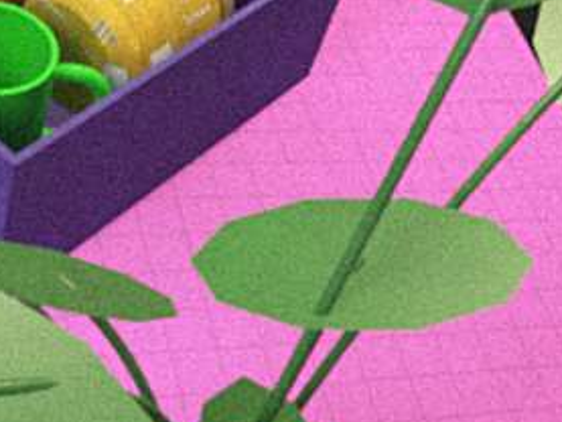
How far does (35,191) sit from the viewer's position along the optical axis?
1.931 feet

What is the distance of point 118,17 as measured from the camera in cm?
68.8

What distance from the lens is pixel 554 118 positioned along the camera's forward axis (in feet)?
2.88

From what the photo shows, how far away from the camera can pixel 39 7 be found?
0.70 m

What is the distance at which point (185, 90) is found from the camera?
0.67 m
